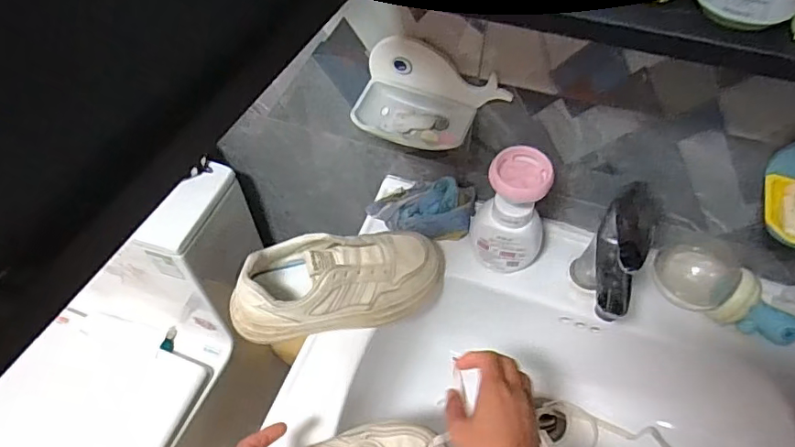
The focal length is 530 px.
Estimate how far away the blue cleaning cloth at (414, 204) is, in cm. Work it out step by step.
Opposite edges: (367, 208), (469, 228)
Real span ~ 13.4 cm
Span in pixels = sqrt((469 - 367)**2 + (228 - 208)**2) = 104 px
Distance from the camera = focal length * real span / span in pixels = 530 * 13.4 / 104 = 68.3 cm
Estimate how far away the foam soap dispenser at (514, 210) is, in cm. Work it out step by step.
Opposite edges: (525, 145), (499, 272)
Real span ~ 14.9 cm
Span in pixels = sqrt((525 - 499)**2 + (272 - 145)**2) = 130 px
Distance from the camera = focal length * real span / span in pixels = 530 * 14.9 / 130 = 60.7 cm
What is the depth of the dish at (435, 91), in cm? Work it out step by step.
Opposite edges: (374, 45), (512, 101)
Real span ~ 15.9 cm
Span in pixels = sqrt((512 - 374)**2 + (101 - 45)**2) = 149 px
Distance from the camera = focal length * real span / span in pixels = 530 * 15.9 / 149 = 56.6 cm
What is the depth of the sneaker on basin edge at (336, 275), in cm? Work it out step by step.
Opposite edges: (230, 299), (444, 263)
Real span ~ 24.7 cm
Span in pixels = sqrt((444 - 230)**2 + (299 - 263)**2) = 217 px
Distance from the camera = focal length * real span / span in pixels = 530 * 24.7 / 217 = 60.3 cm
